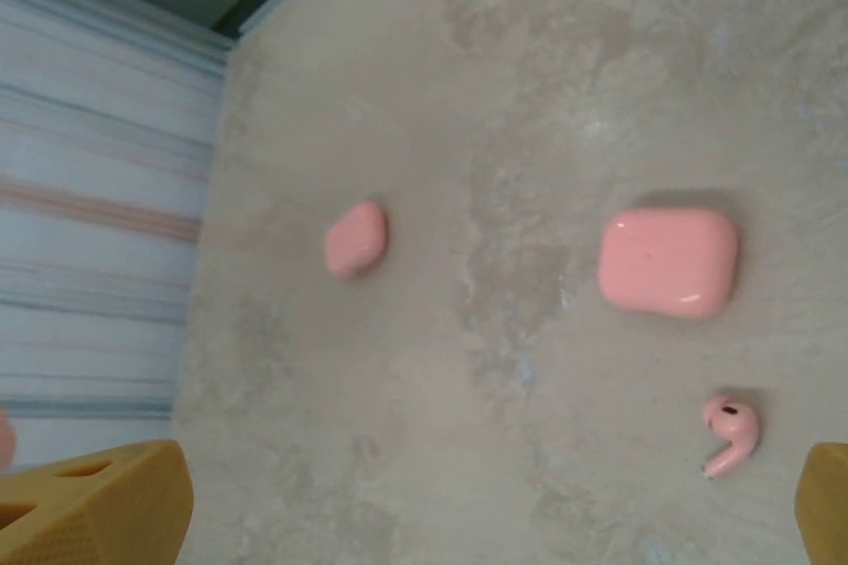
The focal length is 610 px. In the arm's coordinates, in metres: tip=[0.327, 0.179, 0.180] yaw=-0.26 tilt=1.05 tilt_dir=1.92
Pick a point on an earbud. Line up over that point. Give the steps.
Earbud: at (732, 418)
Spot straight below the gripper: (842, 460)
Gap right in the image ≈ -0.031 m
Gap up in the image ≈ 0.015 m
Image right, in the arm's axes = (cos(yaw), sin(yaw)) = (cos(-0.26), sin(-0.26)) = (0.966, -0.257)
Image up, in the arm's axes = (-sin(yaw), cos(yaw)) = (0.257, 0.966)
Move = gap right × image right + gap up × image up = -0.031 × (0.966, -0.257) + 0.015 × (0.257, 0.966) = (-0.026, 0.022) m
Target = tip + move = (0.327, 0.179) + (-0.026, 0.022) = (0.301, 0.201) m
Length of the move = √((-0.026)² + 0.022²) = 0.034 m
Lined up to begin with (within 0.02 m)? 0.034 ≥ 0.02, so no
